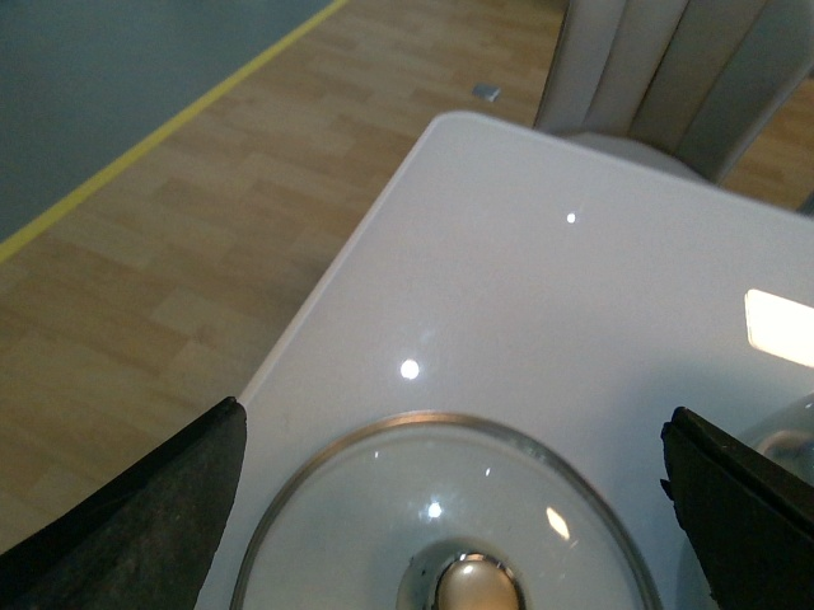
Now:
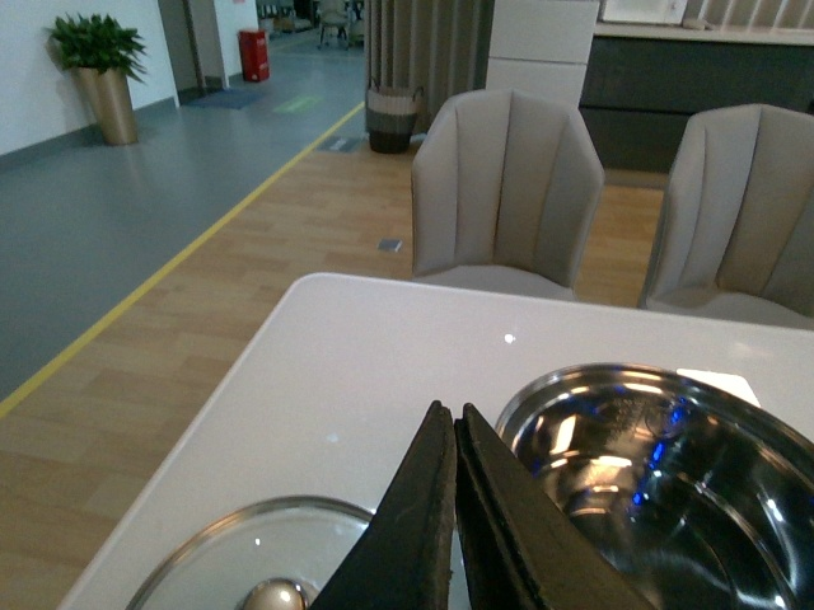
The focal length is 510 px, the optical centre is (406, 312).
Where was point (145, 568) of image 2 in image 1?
[277, 464]
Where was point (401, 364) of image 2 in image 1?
[573, 253]
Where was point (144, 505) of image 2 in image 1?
[269, 379]
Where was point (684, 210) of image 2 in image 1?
out of view
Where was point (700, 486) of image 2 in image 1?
out of view
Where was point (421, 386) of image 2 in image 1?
[600, 288]
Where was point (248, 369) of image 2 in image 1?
[385, 223]
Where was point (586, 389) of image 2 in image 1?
out of view
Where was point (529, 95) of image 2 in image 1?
out of view
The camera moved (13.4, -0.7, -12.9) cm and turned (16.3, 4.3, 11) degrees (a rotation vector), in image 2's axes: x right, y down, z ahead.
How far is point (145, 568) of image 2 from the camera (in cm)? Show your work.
In image 1: (277, 464)
Lens distortion: small
Without the rotation = (277, 464) rotated by (-16.3, -4.3, -11) degrees = (265, 678)
Disparity in x = 265 - 145 = 120 px
Pixels from centre = 265 - 406 = -141 px
Depth = (focal length * move right - pixels from centre * move ahead) / disparity = (510 * 13.4 - (-141) * (-12.9)) / 120 = (6834 - 1818.9) / 120 = 5015.1 / 120 = 41.8 cm
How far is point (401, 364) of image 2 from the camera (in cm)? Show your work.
In image 1: (573, 253)
Lens distortion: small
Without the rotation = (573, 253) rotated by (-16.3, -4.3, -11) degrees = (531, 371)
Disparity in x = 531 - 401 = 130 px
Pixels from centre = 531 - 406 = 125 px
Depth = (focal length * move right - pixels from centre * move ahead) / disparity = (510 * 13.4 - 125 * (-12.9)) / 130 = (6834 - (-1612.5)) / 130 = 8446.5 / 130 = 65.0 cm
